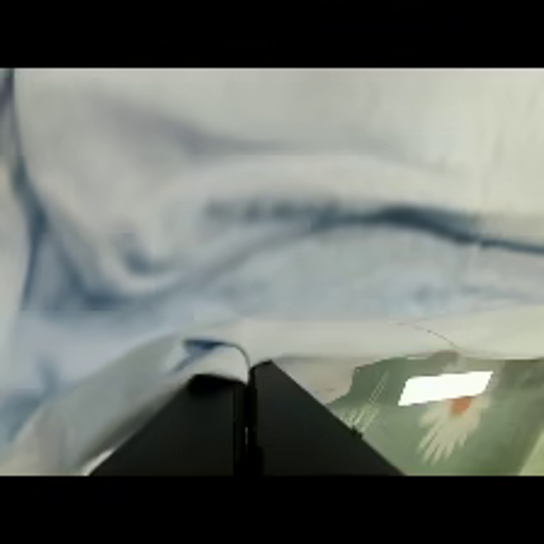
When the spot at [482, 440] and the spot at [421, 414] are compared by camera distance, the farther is the spot at [482, 440].
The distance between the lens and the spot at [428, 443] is 18.8 in.
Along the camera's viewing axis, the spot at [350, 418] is 15.4 in out.
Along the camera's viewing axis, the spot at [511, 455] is 23.9 in out.
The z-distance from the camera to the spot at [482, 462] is 22.4 in.
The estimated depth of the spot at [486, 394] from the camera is 20.3 in.
